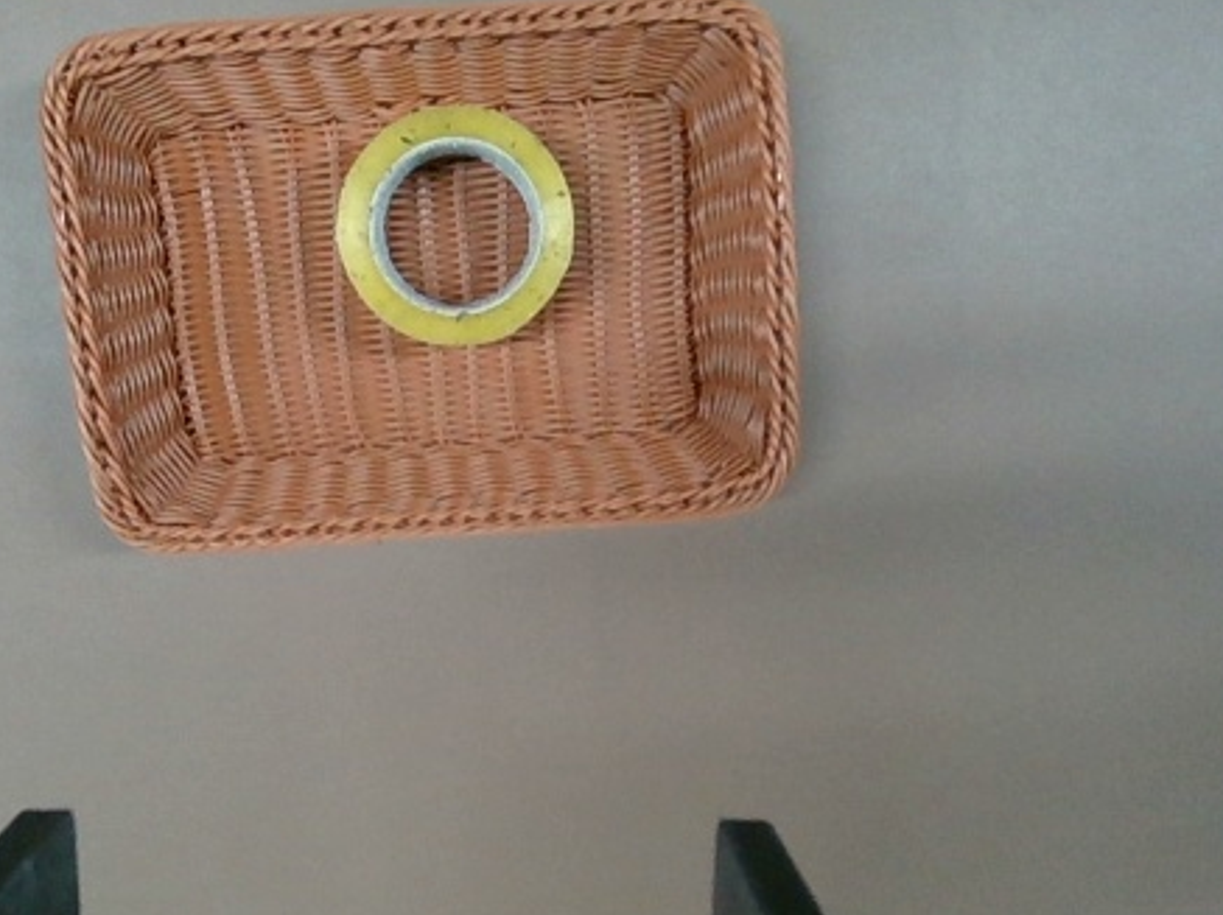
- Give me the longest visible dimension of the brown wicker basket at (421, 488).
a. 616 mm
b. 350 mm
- b. 350 mm
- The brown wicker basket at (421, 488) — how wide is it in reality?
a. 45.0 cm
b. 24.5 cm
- b. 24.5 cm
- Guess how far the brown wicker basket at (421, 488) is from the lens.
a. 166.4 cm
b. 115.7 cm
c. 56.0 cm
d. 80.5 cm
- c. 56.0 cm
